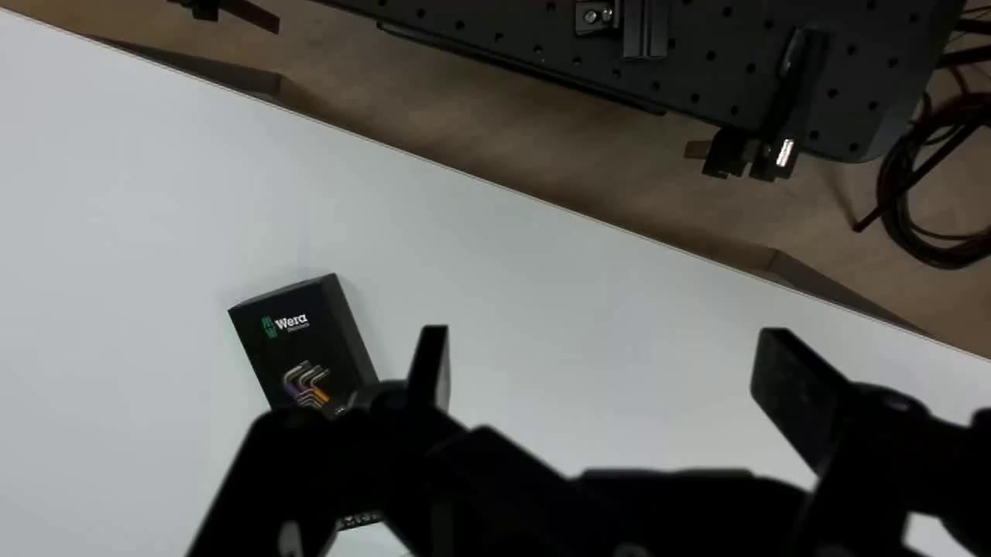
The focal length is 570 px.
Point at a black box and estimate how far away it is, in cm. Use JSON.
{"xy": [294, 323], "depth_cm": 50.9}
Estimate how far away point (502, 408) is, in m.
0.55
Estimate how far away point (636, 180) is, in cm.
122.2
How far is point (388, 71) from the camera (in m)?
1.21
